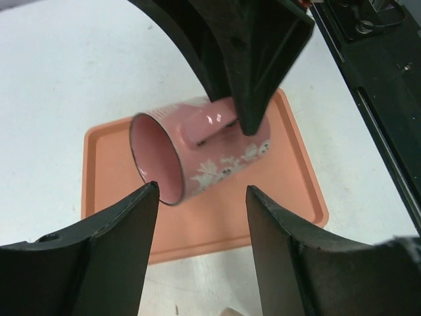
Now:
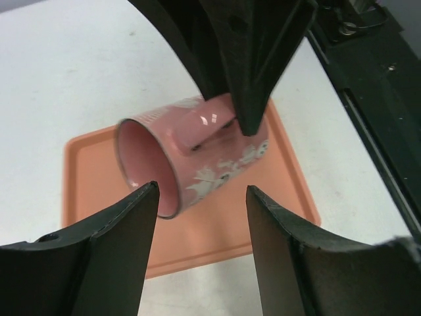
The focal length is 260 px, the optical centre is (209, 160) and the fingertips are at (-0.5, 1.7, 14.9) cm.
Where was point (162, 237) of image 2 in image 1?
[169, 224]
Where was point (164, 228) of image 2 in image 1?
[169, 214]
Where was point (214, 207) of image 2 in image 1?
[216, 197]
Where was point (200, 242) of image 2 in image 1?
[206, 230]
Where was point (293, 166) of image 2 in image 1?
[303, 160]
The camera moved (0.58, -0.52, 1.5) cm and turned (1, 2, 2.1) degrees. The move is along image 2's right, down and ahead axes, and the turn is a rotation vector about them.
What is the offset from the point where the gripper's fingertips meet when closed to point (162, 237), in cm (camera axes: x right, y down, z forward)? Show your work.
Same point in image 1: (169, 224)
Lens distortion: small
With the camera's turn undone = (169, 224) rotated by (-1, -2, -2.1) degrees = (162, 231)
Disparity in y = 231 − 237 = -6 px, too small to triangulate
Depth by eye ≈ 36.1 cm
Right of the camera = (x − centre x) × depth / focal length = (162 − 209) × 36.1 / 260 = -6.5 cm
Down from the camera = (y − centre y) × depth / focal length = (237 − 160) × 36.1 / 260 = 10.7 cm
From the fingertips = (right, down, depth) − fingertips = (-6.5, 10.7, 36.1) − (-0.5, 1.7, 14.9) = (-6.0, 9.0, 21.2) cm
Is that point where the fingertips would close? no
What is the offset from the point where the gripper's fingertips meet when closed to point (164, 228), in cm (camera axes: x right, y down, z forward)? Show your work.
Same point in image 1: (169, 214)
Lens distortion: small
With the camera's turn undone = (169, 214) rotated by (-1, -2, -2.1) degrees = (162, 221)
Disparity in y = 221 − 228 = -7 px, too small to triangulate
Depth by eye ≈ 36.6 cm
Right of the camera = (x − centre x) × depth / focal length = (164 − 209) × 36.6 / 260 = -6.3 cm
Down from the camera = (y − centre y) × depth / focal length = (228 − 160) × 36.6 / 260 = 9.6 cm
From the fingertips = (right, down, depth) − fingertips = (-6.3, 9.6, 36.6) − (-0.5, 1.7, 14.9) = (-5.8, 7.9, 21.7) cm
Is that point where the fingertips would close? no
